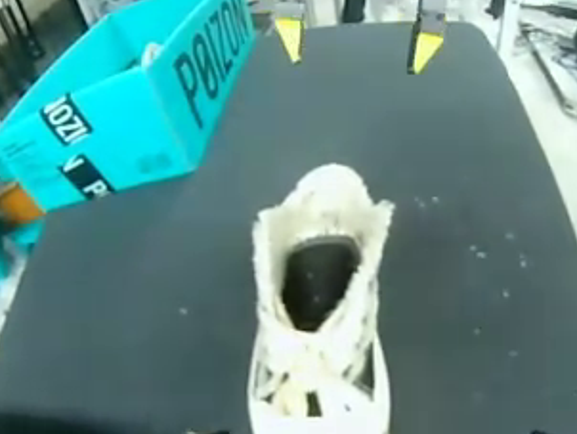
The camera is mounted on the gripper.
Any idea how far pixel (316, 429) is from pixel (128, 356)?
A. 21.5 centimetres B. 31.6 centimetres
A
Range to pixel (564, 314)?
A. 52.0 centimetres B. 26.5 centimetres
B
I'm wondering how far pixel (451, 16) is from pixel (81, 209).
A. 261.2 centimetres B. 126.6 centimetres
A
